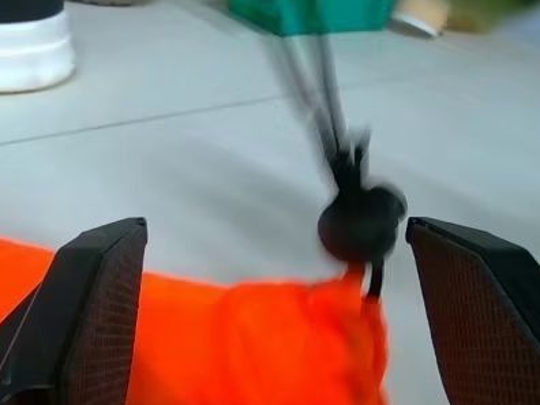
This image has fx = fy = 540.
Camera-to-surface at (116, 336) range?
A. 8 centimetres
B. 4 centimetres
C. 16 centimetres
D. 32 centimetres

A. 8 centimetres

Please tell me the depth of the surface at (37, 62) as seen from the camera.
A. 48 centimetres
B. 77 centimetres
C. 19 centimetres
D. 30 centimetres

D. 30 centimetres

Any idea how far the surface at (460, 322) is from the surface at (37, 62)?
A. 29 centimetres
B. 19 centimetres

A. 29 centimetres

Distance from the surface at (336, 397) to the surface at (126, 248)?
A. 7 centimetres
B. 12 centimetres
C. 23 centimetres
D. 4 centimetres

A. 7 centimetres

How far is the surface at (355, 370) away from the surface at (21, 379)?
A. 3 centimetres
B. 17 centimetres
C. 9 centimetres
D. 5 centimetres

C. 9 centimetres

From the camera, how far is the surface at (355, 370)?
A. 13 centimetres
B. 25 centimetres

A. 13 centimetres

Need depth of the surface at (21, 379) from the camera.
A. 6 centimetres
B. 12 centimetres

A. 6 centimetres

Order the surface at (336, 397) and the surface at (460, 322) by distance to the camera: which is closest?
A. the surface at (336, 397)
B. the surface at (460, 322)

B. the surface at (460, 322)

